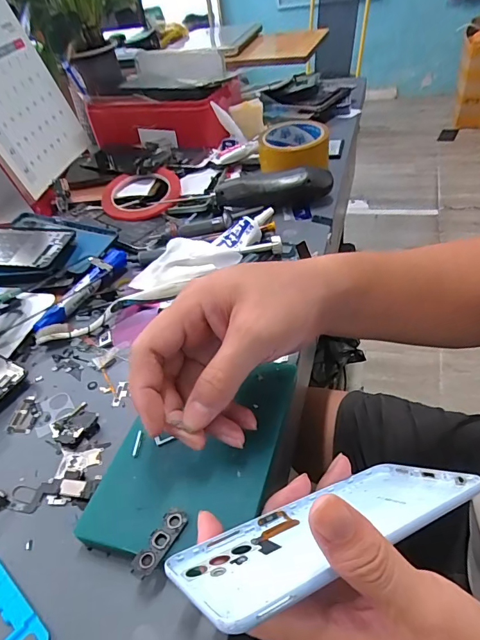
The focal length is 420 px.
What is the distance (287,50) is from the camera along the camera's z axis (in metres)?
1.494

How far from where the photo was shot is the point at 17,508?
28.1cm

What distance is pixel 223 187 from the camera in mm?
545

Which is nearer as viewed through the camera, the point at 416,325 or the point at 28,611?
the point at 28,611

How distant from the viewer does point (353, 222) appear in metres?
1.878

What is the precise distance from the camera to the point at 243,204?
0.552m

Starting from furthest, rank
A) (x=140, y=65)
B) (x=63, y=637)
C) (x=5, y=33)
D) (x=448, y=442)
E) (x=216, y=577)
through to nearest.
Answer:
(x=140, y=65)
(x=5, y=33)
(x=448, y=442)
(x=63, y=637)
(x=216, y=577)

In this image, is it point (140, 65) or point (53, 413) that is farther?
point (140, 65)

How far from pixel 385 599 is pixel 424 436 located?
0.425 metres

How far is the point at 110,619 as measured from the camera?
8.58 inches

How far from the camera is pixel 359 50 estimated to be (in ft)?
8.128

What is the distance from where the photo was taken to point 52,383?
0.374 meters

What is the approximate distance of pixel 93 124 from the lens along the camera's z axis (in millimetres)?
746

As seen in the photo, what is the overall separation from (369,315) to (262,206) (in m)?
0.279

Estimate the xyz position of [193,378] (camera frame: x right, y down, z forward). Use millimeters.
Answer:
(-30, 43, 279)

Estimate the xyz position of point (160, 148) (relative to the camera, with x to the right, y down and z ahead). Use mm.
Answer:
(-115, -237, 667)

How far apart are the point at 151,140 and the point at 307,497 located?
62.6 cm

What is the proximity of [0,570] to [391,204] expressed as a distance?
6.609ft

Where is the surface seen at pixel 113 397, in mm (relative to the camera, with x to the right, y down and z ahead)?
(-105, 70, 351)

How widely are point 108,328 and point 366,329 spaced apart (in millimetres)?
246

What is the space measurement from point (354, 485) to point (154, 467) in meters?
0.133

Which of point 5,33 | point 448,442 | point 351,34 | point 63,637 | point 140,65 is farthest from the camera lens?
point 351,34

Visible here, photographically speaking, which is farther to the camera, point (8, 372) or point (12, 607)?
point (8, 372)
